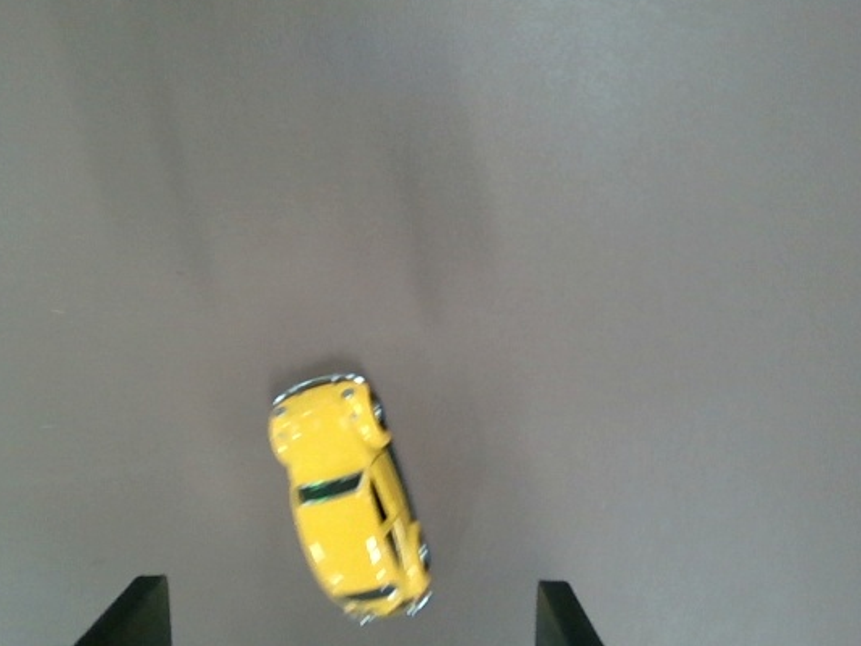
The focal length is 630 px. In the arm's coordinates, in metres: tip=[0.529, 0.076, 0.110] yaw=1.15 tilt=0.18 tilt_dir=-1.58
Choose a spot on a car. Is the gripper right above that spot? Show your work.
Car: at (348, 498)
Going straight down, the gripper lands at: (414, 452)
Gap right in the picture ≈ -0.023 m
Gap up in the picture ≈ -0.008 m
Picture right, in the arm's axes = (cos(yaw), sin(yaw)) = (cos(1.15), sin(1.15)) = (0.408, 0.913)
Picture up, in the arm's axes = (-sin(yaw), cos(yaw)) = (-0.913, 0.408)
Move = gap right * picture right + gap up * picture up = -0.023 * (0.408, 0.913) + (-0.008) * (-0.913, 0.408) = (-0.002, -0.024) m
Target = tip + move = (0.529, 0.076) + (-0.002, -0.024) = (0.527, 0.052) m
Distance to move = sqrt((-0.002)^2 + (-0.024)^2) = 0.024 m
Lined up (within 0.02 m)? 0.024 >= 0.02, so no
